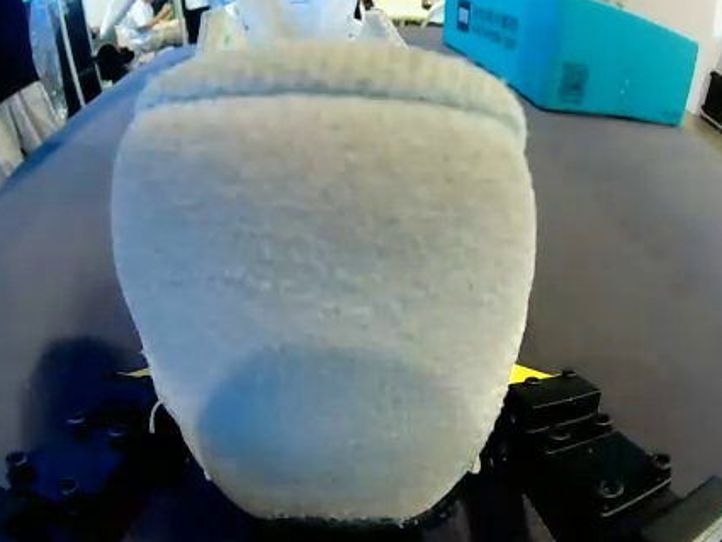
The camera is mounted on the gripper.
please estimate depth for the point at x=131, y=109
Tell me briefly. About 36.5 cm.
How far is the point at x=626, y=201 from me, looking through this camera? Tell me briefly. Roughly 21.6 cm.
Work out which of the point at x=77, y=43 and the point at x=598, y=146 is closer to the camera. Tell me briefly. The point at x=598, y=146, it seems.
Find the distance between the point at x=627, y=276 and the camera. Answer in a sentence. The point at x=627, y=276 sits about 16.6 cm away.
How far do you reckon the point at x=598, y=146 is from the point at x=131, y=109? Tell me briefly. About 55.4 cm.
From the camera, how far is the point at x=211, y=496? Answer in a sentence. Its depth is about 9.5 cm.
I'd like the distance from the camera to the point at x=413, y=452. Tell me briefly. Around 5.8 cm.
